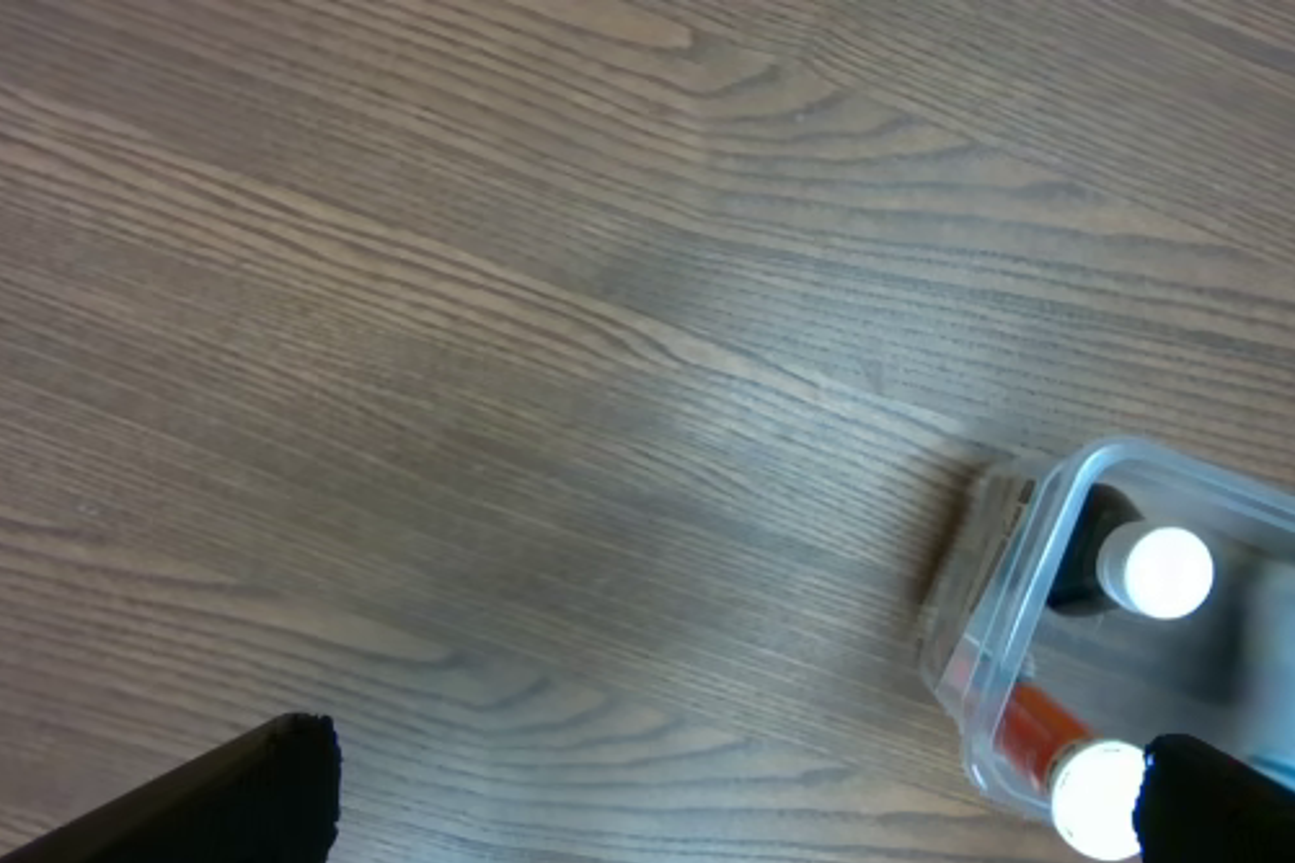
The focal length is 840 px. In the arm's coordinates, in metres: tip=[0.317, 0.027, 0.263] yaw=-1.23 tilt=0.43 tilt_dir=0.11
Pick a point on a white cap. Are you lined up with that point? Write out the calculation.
White cap: pixel (1102, 771)
Spot straight below the gripper: (666, 522)
Gap right in the picture: about 0.122 m
Gap up in the picture: about -0.057 m
Picture right, in the arm's axes = (cos(yaw), sin(yaw)) = (cos(-1.23), sin(-1.23)) = (0.334, -0.942)
Picture up, in the arm's axes = (-sin(yaw), cos(yaw)) = (0.942, 0.334)
Move = gap right * picture right + gap up * picture up = 0.122 * (0.334, -0.942) + (-0.057) * (0.942, 0.334) = (-0.013, -0.134) m
Target = tip + move = (0.317, 0.027) + (-0.013, -0.134) = (0.304, -0.107) m
Distance to move = sqrt((-0.013)^2 + (-0.134)^2) = 0.135 m
Lined up (within 0.02 m)? 0.135 >= 0.02, so no
